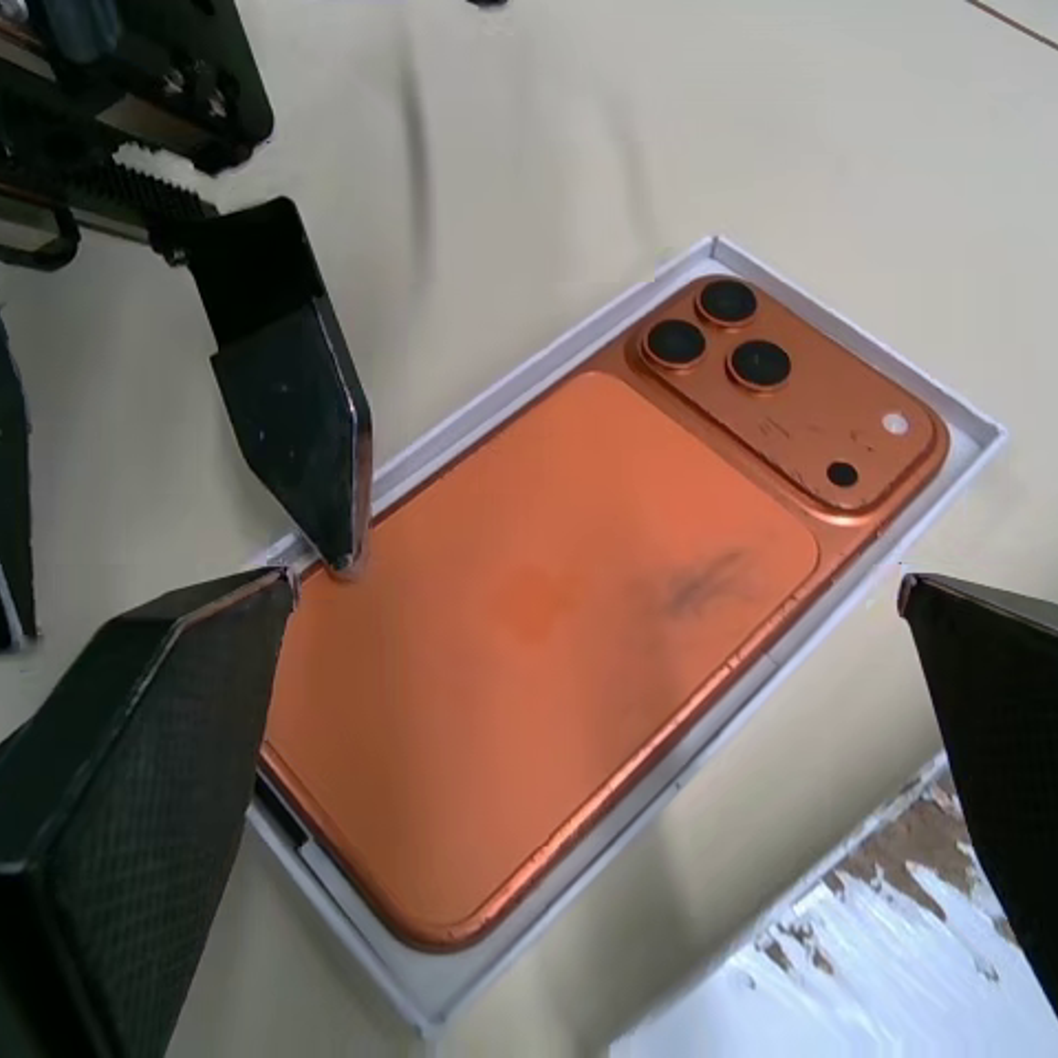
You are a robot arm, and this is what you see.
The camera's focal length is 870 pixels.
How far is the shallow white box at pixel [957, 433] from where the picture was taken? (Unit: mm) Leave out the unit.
216
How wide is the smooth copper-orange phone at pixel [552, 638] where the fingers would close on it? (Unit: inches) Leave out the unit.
2.9
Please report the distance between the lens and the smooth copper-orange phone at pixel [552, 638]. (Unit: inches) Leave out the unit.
6.5
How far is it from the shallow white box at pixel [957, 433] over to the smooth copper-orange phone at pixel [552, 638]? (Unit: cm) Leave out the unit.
12.2
